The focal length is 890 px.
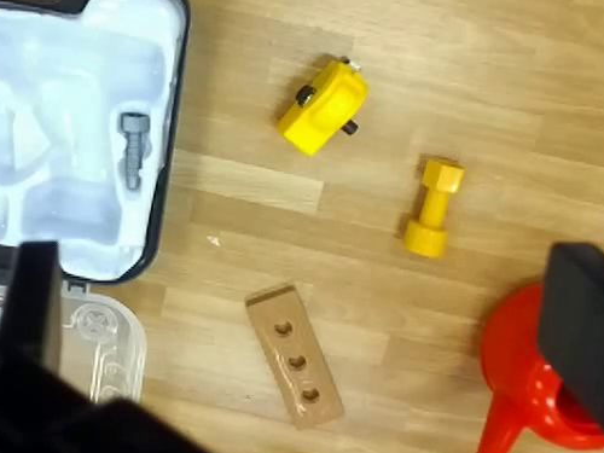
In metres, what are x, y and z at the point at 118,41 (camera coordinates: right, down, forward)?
(-0.120, -0.122, 0.569)

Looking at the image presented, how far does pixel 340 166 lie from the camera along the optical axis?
2.185 ft

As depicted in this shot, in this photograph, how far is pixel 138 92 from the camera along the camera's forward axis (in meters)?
0.59

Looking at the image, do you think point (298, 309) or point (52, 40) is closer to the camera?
point (52, 40)

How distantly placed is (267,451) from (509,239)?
25.2 cm

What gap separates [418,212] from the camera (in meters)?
0.68

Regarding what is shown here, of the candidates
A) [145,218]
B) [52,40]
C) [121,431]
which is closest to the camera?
[121,431]

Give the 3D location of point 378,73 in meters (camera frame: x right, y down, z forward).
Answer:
(0.053, -0.110, 0.647)

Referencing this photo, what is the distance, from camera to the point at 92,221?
24.21 inches

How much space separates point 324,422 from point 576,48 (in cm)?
33.6

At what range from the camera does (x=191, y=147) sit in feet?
2.13

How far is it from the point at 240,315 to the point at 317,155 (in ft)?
0.46

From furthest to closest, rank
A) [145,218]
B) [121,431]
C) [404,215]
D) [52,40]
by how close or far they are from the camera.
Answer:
[404,215], [145,218], [52,40], [121,431]

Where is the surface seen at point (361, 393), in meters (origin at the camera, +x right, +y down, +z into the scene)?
(0.044, 0.130, 0.727)

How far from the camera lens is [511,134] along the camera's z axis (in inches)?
26.51

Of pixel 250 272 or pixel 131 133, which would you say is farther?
pixel 250 272

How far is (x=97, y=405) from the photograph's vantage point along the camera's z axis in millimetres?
98

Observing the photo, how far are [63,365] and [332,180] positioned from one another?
25.9cm

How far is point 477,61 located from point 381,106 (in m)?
0.07

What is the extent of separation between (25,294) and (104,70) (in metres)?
0.47

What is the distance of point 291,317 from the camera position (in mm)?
694

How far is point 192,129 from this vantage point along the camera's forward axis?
2.116ft

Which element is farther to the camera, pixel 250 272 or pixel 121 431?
pixel 250 272
